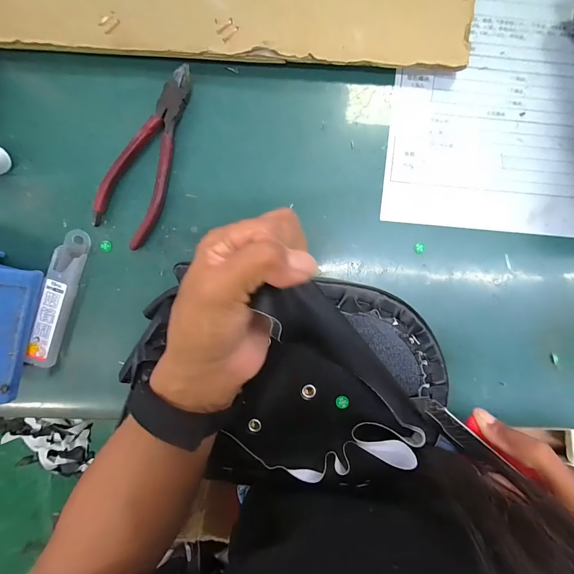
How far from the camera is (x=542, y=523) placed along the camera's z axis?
14.0cm

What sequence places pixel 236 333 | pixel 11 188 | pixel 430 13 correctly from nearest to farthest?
1. pixel 236 333
2. pixel 430 13
3. pixel 11 188

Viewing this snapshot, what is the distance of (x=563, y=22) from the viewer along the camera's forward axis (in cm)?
25.7

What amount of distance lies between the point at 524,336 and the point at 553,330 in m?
0.027

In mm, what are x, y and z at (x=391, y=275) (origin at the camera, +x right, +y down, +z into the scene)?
(96, -11, 276)

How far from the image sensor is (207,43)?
24.5cm

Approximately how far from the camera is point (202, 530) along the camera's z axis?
517 millimetres

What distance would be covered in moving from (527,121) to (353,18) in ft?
0.579

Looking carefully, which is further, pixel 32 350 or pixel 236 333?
pixel 32 350

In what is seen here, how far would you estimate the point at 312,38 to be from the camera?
243mm

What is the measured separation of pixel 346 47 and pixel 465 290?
0.770 ft

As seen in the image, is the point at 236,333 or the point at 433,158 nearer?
the point at 236,333

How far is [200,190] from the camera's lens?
0.882 ft

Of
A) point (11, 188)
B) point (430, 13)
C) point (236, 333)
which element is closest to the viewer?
point (236, 333)

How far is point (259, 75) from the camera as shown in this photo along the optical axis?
0.257 metres

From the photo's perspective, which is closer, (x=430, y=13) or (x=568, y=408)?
(x=430, y=13)

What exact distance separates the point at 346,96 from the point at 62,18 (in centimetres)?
23.9

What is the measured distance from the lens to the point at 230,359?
16.9 centimetres

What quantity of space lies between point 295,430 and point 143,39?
34.6cm

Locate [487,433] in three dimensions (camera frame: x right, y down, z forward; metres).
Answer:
(0.136, 0.100, 0.204)

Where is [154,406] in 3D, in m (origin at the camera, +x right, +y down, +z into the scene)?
(-0.079, 0.072, 0.180)

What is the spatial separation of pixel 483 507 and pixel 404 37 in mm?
328

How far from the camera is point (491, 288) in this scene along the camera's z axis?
28.0 centimetres
